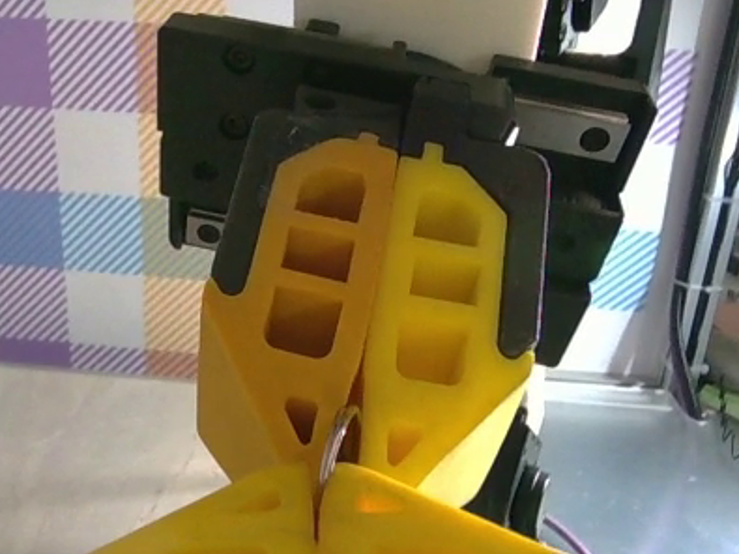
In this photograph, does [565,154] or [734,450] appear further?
[734,450]

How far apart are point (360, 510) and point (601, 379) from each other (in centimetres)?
76.1

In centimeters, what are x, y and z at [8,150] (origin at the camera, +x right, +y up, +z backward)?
(-37.4, 13.0, -72.5)

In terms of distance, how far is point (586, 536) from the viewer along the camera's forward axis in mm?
579

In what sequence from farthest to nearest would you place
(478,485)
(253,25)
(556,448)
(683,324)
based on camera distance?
(683,324)
(556,448)
(253,25)
(478,485)

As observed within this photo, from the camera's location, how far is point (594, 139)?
0.154 m

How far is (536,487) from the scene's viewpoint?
1.417ft

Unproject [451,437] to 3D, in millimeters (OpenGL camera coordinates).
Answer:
(11, -22, -103)

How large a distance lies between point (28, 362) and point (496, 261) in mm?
817

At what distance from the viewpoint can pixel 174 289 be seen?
78.1 centimetres

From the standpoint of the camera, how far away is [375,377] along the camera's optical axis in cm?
10.6

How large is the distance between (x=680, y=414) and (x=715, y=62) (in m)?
0.334

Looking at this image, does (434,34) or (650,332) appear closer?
(434,34)

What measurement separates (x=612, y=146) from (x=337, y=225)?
0.227 ft

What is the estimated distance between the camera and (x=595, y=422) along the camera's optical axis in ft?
2.375

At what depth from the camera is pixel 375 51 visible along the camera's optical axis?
0.142 m

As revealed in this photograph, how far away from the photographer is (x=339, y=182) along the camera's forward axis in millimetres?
123

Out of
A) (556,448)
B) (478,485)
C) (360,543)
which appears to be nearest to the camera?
(360,543)

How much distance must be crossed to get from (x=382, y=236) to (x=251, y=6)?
616 mm

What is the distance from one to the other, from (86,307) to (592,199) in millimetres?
727

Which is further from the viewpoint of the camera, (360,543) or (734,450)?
(734,450)

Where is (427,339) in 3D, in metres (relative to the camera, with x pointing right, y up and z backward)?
(0.008, -0.009, -0.112)

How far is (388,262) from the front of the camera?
0.377ft
